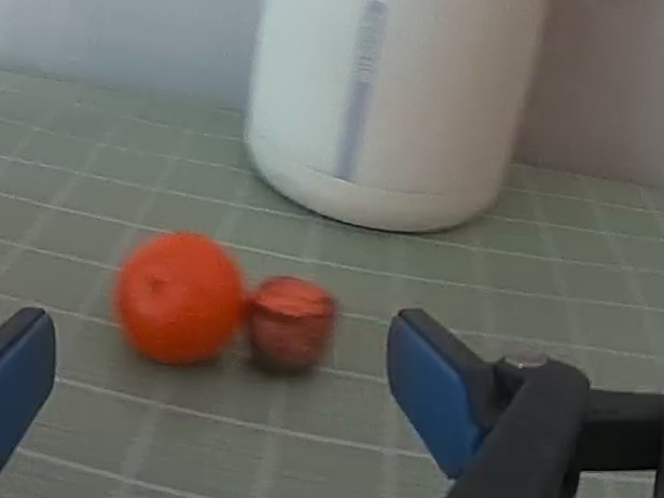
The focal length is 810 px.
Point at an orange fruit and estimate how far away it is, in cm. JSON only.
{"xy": [178, 286], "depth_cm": 23.6}
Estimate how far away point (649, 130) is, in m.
0.423
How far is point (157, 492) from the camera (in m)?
0.199
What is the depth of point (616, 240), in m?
0.349
